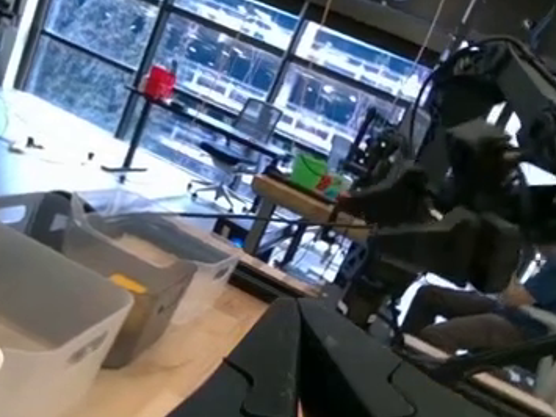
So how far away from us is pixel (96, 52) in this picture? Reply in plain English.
Looking through the camera, pixel (96, 52) is about 484 cm away.
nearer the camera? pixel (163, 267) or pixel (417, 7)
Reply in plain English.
Looking at pixel (163, 267) and pixel (417, 7), the camera sits closer to pixel (163, 267).
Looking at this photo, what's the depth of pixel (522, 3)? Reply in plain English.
The camera is separated from pixel (522, 3) by 383 cm.
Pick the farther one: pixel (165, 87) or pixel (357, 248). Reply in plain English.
Depth comparison of pixel (165, 87) and pixel (357, 248): the farther is pixel (165, 87).
